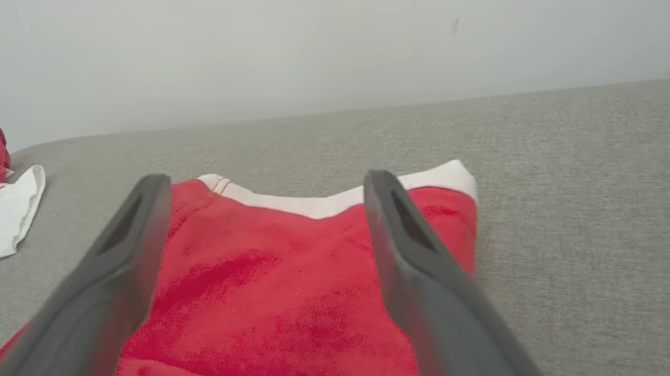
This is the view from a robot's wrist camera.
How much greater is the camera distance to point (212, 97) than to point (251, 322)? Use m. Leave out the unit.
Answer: 0.441
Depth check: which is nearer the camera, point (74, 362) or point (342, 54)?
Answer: point (74, 362)
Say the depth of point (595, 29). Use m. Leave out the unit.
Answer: 0.435
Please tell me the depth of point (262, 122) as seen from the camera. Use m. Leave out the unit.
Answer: 0.404
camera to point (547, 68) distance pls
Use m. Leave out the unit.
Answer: 0.469
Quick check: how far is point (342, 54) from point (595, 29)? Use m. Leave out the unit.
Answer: 0.234
